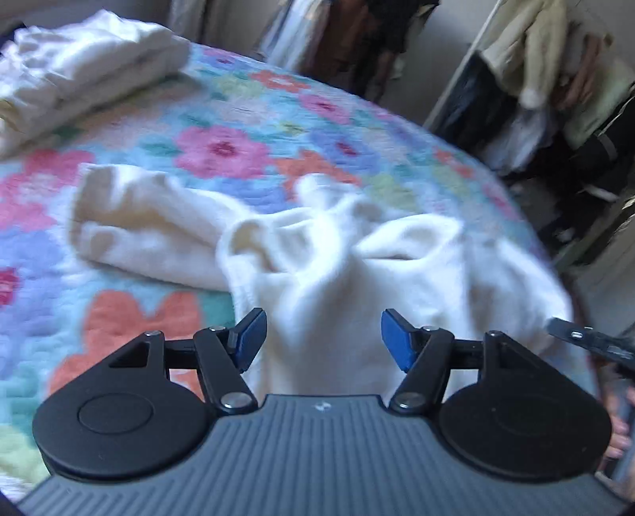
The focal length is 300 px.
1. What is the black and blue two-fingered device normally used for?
Gripping and picking up objects
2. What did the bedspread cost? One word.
Unknown
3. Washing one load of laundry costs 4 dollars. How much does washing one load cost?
4 dollars
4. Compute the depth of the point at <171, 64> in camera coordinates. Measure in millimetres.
Estimated at 480 mm.
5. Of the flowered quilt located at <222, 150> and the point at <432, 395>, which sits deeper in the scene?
Probably the flowered quilt located at <222, 150>.
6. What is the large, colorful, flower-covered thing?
A floral quilt on a bed
